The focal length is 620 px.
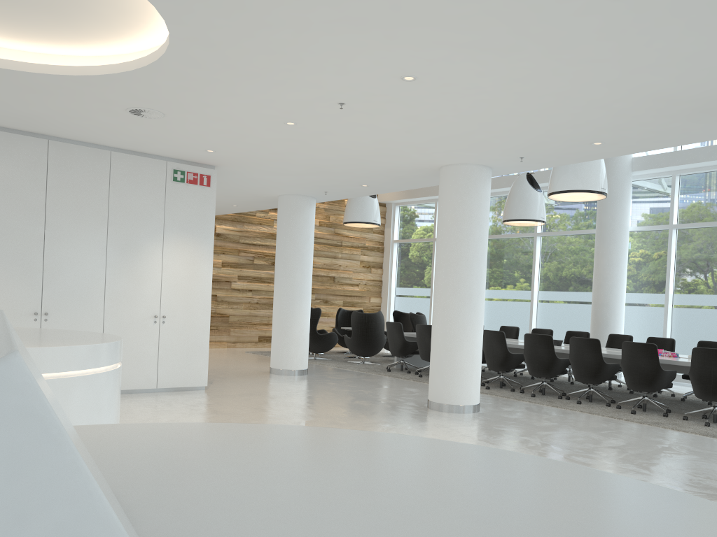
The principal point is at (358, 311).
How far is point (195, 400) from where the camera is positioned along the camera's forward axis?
7.73 m

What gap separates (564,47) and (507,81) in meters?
0.71

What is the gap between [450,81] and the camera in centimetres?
489

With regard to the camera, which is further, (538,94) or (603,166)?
(603,166)

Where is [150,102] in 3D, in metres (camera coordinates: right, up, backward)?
(-1.95, 1.96, -5.82)

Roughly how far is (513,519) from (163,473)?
0.64 m

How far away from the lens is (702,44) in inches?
158

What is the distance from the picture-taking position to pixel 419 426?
22.3 ft

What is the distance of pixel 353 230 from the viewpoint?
17770 millimetres

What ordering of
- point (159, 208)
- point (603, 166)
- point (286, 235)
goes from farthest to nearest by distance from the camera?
point (286, 235) > point (603, 166) > point (159, 208)

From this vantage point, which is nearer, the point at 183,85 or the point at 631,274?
the point at 183,85

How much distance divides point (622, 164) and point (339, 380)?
24.4ft

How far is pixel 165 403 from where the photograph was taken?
291 inches

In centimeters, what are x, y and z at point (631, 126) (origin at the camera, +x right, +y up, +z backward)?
(257, 174, -584)

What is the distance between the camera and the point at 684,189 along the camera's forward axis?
12547mm

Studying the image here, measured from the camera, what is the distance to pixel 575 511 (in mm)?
1061

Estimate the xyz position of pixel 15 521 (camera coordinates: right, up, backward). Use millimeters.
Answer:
(-163, -100, -295)

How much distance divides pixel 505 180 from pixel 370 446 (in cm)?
1462

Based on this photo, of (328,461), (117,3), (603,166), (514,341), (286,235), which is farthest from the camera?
(514,341)

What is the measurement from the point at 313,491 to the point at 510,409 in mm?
7484

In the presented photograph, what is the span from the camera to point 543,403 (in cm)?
884

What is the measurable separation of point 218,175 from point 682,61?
6536 mm
